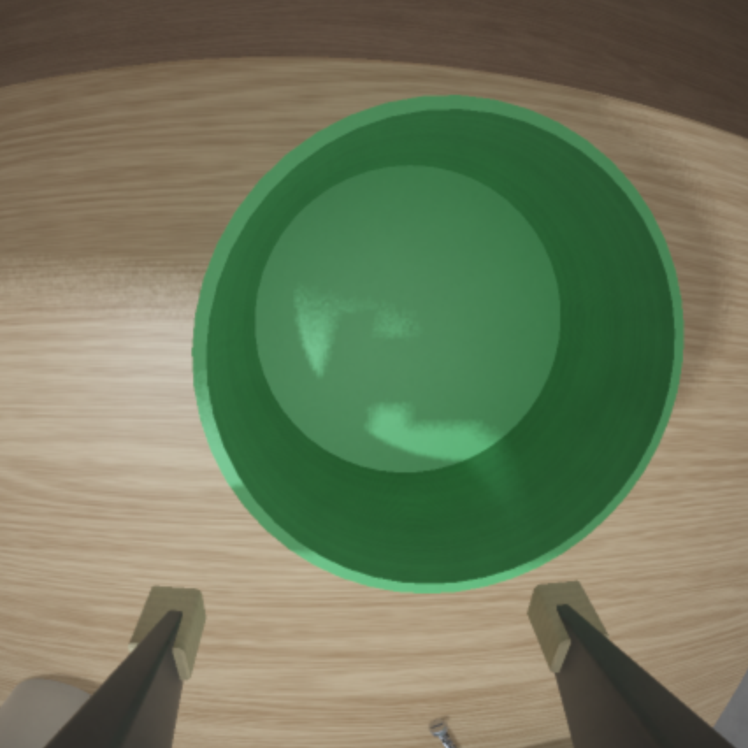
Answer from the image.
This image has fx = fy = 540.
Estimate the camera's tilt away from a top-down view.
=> about 16 deg
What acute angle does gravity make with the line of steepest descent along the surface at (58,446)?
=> about 90 deg
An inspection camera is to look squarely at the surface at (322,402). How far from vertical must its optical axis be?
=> about 0 deg
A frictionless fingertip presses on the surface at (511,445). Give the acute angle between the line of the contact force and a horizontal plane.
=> about 10 deg
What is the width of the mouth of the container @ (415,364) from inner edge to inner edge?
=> about 4 inches
